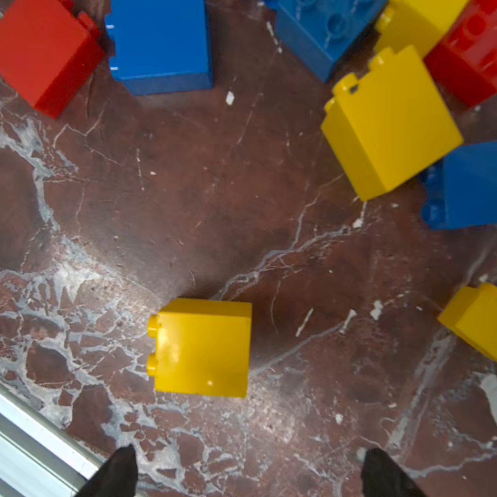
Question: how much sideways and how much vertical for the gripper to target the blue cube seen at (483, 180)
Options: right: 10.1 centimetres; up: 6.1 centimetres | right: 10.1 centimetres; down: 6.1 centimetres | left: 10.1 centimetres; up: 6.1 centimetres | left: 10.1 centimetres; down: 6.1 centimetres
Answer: right: 10.1 centimetres; up: 6.1 centimetres

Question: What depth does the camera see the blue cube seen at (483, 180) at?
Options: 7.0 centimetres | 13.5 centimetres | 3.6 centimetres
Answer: 13.5 centimetres

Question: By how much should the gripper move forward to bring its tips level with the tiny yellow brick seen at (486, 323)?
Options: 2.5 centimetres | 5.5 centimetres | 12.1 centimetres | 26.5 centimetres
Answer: 5.5 centimetres

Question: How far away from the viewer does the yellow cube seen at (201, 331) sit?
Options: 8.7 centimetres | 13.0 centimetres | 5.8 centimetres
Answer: 13.0 centimetres

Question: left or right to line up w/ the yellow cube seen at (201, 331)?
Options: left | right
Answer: left

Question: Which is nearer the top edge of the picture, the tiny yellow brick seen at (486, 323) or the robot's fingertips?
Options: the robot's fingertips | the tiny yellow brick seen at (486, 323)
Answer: the tiny yellow brick seen at (486, 323)

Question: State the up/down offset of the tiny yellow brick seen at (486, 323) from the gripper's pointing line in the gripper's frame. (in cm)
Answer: up: 0.7 centimetres

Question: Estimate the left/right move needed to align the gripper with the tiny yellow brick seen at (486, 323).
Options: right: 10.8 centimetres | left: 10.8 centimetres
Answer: right: 10.8 centimetres

